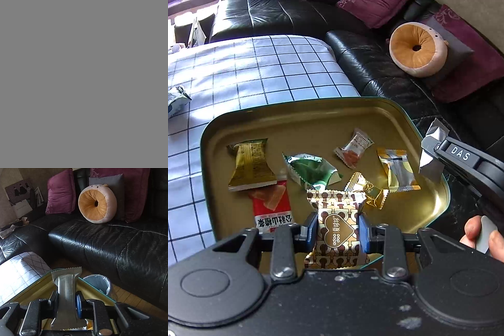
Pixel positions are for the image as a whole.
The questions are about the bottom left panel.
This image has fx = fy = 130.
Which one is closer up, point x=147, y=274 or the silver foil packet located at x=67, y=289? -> The silver foil packet located at x=67, y=289.
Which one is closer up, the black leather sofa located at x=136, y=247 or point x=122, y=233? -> The black leather sofa located at x=136, y=247.
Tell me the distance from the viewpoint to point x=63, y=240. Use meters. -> 1.029 m.
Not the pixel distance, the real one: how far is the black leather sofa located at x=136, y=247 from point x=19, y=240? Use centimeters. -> 109.4 cm.
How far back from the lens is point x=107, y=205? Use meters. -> 0.845 m.
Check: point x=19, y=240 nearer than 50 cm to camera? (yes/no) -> No.
